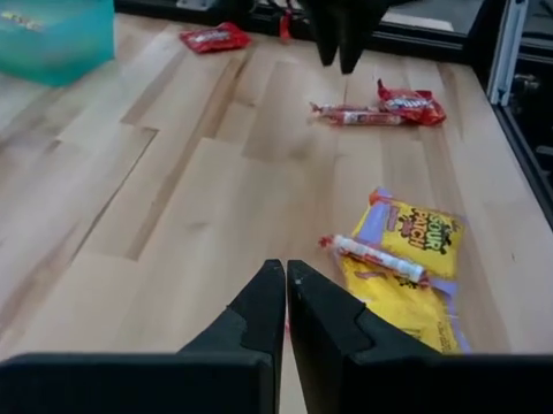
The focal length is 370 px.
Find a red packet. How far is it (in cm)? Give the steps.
Location: (221, 38)
Opposite edges: (184, 41), (245, 33)
Apparent size = sqrt((245 - 184)^2 + (41 - 33)^2) = 62 px
Physical size ≈ 8.9 cm
Distance = focal length * physical size / apparent size = 370 * 8.9 / 62 = 53.1 cm
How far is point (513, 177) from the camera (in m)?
0.355
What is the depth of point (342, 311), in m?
0.073
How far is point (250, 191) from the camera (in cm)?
31.8
